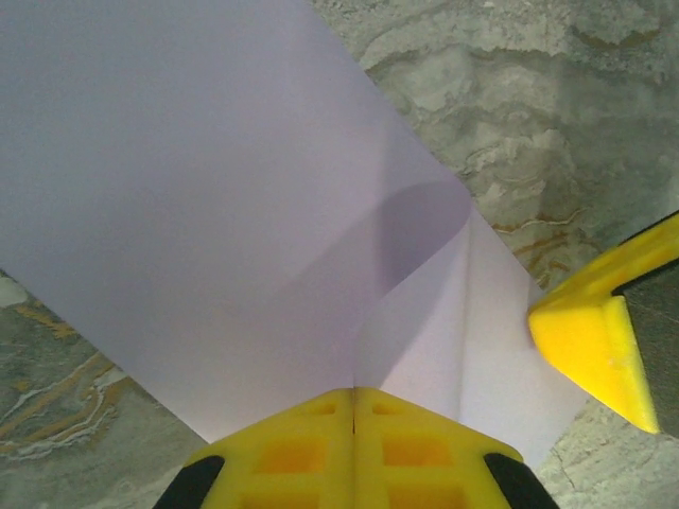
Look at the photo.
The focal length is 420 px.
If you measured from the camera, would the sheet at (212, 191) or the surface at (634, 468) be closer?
the sheet at (212, 191)

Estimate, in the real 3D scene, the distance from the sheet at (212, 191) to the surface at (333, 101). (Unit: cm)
4.1 cm

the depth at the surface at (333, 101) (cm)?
11.5 cm

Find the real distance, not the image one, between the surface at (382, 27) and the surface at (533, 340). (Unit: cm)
10.7 cm

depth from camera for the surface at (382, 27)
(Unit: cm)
11.9 cm

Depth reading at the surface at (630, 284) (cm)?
9.2 cm

